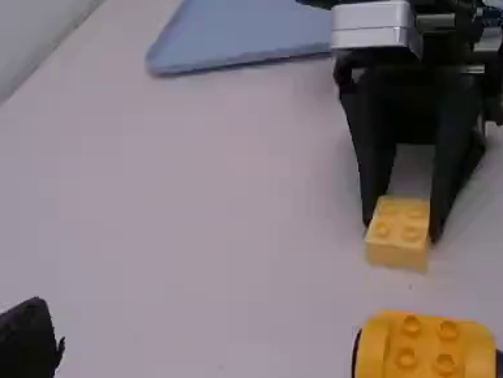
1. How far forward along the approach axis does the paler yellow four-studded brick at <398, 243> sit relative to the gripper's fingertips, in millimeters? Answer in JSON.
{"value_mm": 152}
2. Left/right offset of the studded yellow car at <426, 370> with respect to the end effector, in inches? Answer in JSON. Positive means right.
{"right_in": 2.1}
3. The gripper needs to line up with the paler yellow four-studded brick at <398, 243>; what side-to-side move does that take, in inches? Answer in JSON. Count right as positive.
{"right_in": 2.1}
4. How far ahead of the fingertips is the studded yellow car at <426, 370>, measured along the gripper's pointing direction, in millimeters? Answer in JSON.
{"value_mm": 78}
